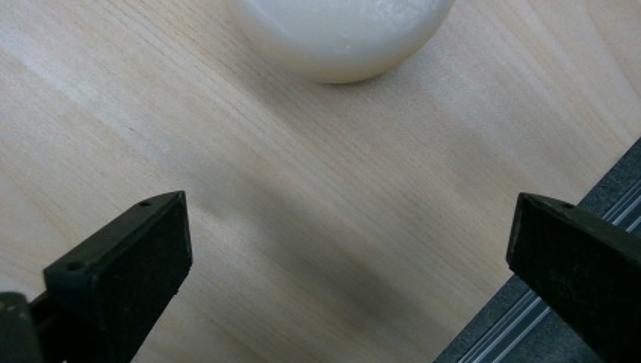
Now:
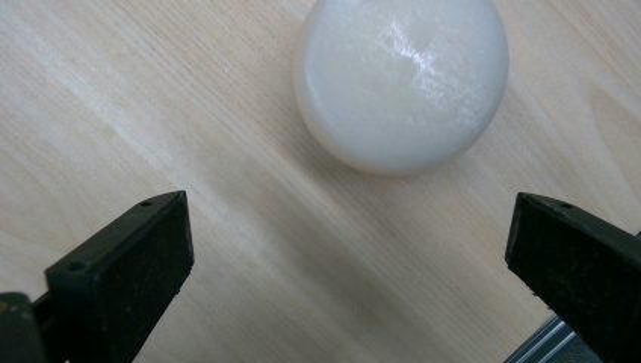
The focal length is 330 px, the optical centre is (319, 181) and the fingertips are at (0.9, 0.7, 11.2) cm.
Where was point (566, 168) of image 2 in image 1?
[557, 70]
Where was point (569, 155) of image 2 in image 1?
[559, 52]
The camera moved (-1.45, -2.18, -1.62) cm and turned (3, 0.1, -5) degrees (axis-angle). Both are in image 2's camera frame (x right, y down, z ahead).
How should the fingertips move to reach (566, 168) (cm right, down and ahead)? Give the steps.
Match in image 1: (557, 70)
Lens distortion: small
Corrected for the turn = (557, 70) rotated by (-3, -0.1, 5) degrees = (561, 110)
Disparity in y = 110 − 168 = -58 px
Pixels from centre = 110 − 181 = -71 px
Depth = (focal length × move down − pixels from centre × move ahead) / disparity = (330 × (-2.18) − (-71) × (-1.62)) / (-58) = (-719.4 − 115.02) / (-58) = -834.42 / (-58) = 14.4 cm
Right of the camera = (x − centre x) × depth / focal length = (566 − 319) × 14.4 / 330 = 10.8 cm
Down from the camera = (y − centre y) × depth / focal length = (168 − 181) × 14.4 / 330 = -0.6 cm
Offset = (right, down, depth) − fingertips = (10.8, -0.6, 14.4) − (0.9, 0.7, 11.2) = (9.9, -1.3, 3.2) cm
Between the fingers? no
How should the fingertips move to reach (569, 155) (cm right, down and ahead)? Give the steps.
Match in image 1: (559, 52)
Lens distortion: small
Corrected for the turn = (559, 52) rotated by (-3, -0.1, 5) degrees = (563, 92)
Disparity in y = 92 − 155 = -63 px
Pixels from centre = 92 − 181 = -89 px
Depth = (focal length × move down − pixels from centre × move ahead) / disparity = (330 × (-2.18) − (-89) × (-1.62)) / (-63) = (-719.4 − 144.18) / (-63) = -863.58 / (-63) = 13.7 cm
Right of the camera = (x − centre x) × depth / focal length = (569 − 319) × 13.7 / 330 = 10.4 cm
Down from the camera = (y − centre y) × depth / focal length = (155 − 181) × 13.7 / 330 = -1.1 cm
Offset = (right, down, depth) − fingertips = (10.4, -1.1, 13.7) − (0.9, 0.7, 11.2) = (9.5, -1.8, 2.5) cm
Between the fingers? no
